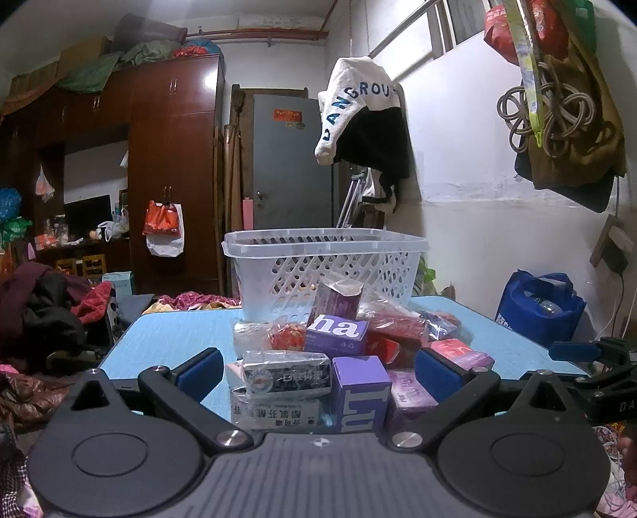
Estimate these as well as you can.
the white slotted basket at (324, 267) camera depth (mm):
361
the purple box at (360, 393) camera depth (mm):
202
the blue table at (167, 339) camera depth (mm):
372
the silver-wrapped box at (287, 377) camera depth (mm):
207
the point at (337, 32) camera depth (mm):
2069
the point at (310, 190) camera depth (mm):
2722
